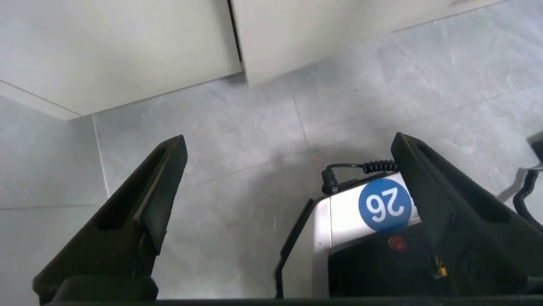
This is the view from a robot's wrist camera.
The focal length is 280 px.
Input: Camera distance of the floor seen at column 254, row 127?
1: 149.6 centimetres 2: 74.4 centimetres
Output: 2
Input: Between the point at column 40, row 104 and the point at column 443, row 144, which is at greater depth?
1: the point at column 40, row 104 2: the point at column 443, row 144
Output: 2
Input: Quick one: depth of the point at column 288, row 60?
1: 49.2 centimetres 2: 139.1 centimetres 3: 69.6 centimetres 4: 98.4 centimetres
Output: 3
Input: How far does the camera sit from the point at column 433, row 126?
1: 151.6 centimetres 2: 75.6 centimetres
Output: 2
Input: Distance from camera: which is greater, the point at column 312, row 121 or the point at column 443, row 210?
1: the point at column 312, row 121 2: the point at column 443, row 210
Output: 1
